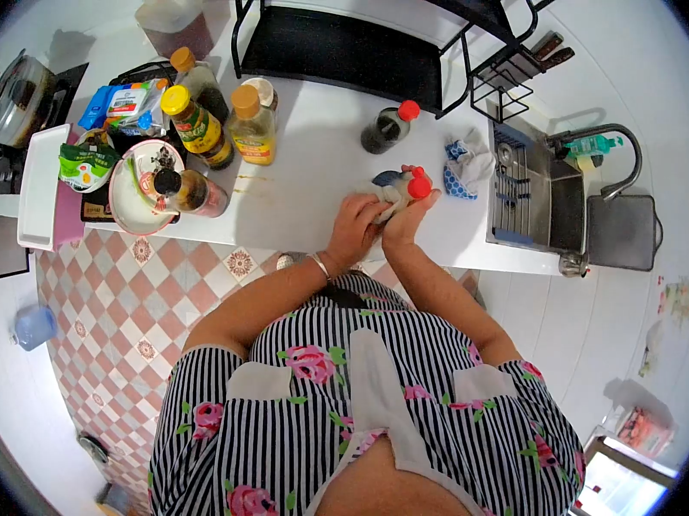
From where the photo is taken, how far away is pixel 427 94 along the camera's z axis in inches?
21.22

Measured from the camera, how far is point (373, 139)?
18.55 inches

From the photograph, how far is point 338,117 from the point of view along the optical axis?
525 millimetres

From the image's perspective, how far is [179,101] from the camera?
223 millimetres

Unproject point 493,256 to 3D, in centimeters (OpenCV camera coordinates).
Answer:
(42.3, 0.2, 66.7)

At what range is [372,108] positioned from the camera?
1.767 ft

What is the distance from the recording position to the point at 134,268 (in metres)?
1.173

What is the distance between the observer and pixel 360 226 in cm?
41.1

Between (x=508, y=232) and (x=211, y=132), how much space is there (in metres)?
0.859

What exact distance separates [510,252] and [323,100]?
67.3cm

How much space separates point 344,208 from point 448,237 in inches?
13.90

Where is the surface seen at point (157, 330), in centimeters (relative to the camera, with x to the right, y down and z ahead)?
(-106.5, 43.5, 119.8)

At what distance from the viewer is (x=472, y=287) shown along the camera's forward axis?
1.689 m

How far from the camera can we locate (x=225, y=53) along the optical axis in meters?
0.440

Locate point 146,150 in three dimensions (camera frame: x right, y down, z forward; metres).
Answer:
(-0.374, -0.197, 0.364)
